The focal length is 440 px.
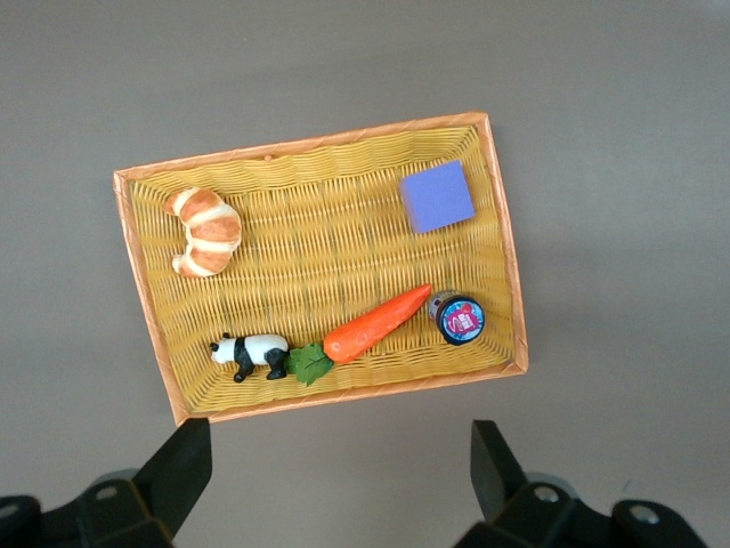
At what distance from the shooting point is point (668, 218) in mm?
529

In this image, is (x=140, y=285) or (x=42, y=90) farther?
(x=42, y=90)

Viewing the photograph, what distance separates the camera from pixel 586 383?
0.548m

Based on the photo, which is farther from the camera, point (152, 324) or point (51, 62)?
point (51, 62)

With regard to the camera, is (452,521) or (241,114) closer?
(241,114)

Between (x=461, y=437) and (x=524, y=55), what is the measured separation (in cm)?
46.4

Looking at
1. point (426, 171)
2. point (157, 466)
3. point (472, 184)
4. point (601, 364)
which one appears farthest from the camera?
point (601, 364)

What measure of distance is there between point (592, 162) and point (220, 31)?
45.9 centimetres

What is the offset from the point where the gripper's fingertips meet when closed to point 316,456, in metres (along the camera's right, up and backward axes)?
(-0.055, -0.159, -0.387)

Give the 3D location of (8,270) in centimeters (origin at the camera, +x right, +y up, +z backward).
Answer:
(-42.9, 1.1, -52.2)

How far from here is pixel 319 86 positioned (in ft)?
1.668

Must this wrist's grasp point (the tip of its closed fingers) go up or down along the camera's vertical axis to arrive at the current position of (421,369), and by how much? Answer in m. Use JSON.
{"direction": "down", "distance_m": 0.041}

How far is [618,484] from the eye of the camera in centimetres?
56.2

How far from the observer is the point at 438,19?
1.651 feet

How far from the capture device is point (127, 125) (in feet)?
1.669

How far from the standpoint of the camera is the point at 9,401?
0.537 metres

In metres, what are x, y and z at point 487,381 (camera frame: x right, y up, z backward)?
(0.147, -0.127, -0.546)

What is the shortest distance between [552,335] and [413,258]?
0.649 feet

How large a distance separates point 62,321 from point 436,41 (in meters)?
0.553

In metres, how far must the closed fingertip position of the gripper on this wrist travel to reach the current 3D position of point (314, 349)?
0.343

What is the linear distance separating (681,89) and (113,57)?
660 mm

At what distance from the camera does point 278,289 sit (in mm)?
524

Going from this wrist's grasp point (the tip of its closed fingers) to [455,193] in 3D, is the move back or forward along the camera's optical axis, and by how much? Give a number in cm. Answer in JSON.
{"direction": "forward", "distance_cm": 29.0}

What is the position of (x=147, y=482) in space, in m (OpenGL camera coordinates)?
(-0.058, -0.053, -0.115)

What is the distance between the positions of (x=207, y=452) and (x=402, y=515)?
486 mm

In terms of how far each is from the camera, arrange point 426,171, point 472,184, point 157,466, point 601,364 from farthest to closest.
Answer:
point 601,364 > point 472,184 > point 426,171 > point 157,466

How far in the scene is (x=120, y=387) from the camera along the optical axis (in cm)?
53.8
